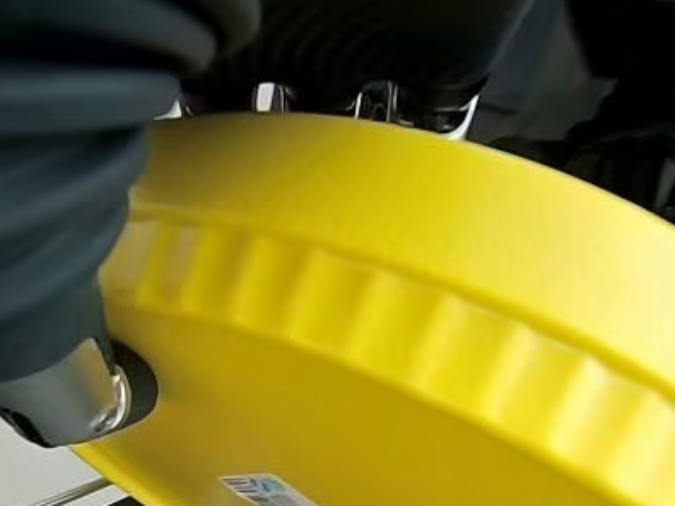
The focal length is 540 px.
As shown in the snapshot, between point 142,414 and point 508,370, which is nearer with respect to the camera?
point 508,370

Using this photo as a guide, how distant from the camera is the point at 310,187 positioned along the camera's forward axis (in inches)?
2.97

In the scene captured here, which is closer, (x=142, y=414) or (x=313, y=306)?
(x=313, y=306)

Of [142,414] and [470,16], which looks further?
[142,414]

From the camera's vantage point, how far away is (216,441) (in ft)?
0.417

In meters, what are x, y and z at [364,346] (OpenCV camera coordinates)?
(0.003, 0.012, 0.069)

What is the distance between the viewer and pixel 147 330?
86 millimetres

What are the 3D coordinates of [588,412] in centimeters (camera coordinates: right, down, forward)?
(2.9, 1.9, 6.7)

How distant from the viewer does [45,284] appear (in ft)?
0.189

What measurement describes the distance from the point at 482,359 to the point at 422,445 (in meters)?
0.023

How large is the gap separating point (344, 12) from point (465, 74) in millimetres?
31

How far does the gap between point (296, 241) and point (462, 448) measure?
0.038 metres

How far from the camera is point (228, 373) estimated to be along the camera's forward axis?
0.297ft

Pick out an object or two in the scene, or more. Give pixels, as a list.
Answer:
- yellow plate (479, 440)

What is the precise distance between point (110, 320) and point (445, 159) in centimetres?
5.9

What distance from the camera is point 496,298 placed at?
6.8cm

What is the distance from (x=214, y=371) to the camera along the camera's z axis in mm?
92

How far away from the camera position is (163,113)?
6.1 centimetres
